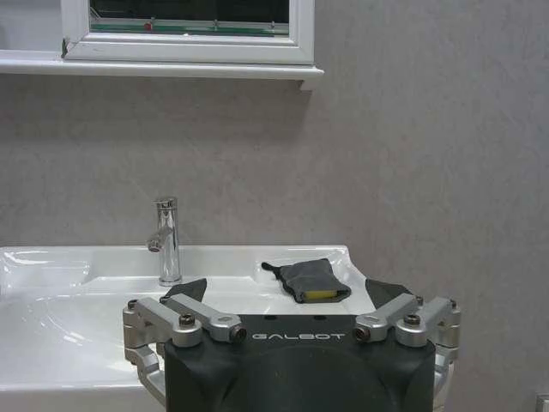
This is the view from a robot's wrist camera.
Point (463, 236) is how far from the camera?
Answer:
I'd say 83.9 cm.
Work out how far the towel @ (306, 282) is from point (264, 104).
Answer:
Best guess: 41.3 cm.
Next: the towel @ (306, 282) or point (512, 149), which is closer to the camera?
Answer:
The towel @ (306, 282) sits closer.
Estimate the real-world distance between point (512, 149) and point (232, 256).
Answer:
My estimate is 73.8 cm.
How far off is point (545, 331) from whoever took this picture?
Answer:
That's 87.7 cm.
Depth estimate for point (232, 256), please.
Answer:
78.1 cm from the camera.
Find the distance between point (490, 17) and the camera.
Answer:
Approximately 78.4 cm.
